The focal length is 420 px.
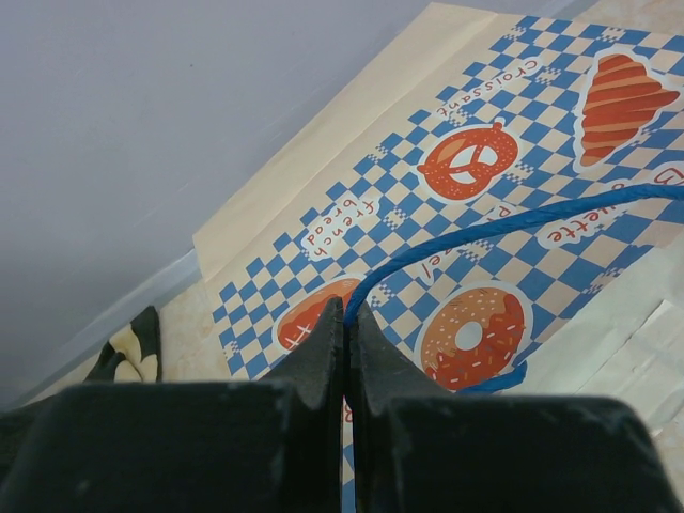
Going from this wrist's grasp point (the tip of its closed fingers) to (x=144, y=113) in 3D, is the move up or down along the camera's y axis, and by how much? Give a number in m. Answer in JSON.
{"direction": "up", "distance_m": 0.148}

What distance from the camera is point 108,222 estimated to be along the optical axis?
1.440ft

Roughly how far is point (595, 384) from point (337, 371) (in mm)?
309

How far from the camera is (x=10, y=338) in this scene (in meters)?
0.50

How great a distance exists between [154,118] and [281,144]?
0.437 ft

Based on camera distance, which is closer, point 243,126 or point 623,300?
point 623,300

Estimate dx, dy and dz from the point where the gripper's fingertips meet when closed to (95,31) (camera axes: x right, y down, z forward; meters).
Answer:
(-0.188, -0.186, 0.157)

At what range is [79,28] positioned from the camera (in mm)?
300

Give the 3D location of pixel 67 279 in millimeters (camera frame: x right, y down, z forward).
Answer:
(-318, 25, 470)

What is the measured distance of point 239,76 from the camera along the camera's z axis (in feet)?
1.26

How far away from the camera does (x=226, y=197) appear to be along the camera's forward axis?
0.48 m

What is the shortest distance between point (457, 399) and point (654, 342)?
36.1cm

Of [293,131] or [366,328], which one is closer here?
[366,328]

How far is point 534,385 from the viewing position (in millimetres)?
334

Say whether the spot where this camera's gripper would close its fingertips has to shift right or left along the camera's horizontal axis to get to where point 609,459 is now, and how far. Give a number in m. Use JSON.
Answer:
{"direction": "right", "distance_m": 0.018}

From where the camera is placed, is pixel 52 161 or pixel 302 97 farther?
pixel 302 97

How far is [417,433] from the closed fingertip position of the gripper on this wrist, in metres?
0.12

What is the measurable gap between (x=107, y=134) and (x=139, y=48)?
0.08 metres

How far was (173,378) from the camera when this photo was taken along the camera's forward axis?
18.40 inches

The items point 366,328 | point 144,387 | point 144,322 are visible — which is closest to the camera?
point 144,387

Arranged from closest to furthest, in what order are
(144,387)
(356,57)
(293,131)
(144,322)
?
(144,387) < (356,57) < (293,131) < (144,322)

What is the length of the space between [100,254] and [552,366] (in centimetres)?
47.0

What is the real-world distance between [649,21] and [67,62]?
534mm

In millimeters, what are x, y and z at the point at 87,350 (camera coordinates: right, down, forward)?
(-343, 122, 545)

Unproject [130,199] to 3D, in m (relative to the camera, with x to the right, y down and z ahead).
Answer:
(-0.225, -0.060, 0.430)

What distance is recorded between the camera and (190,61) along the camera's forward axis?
1.167 ft

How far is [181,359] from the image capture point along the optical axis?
0.47m
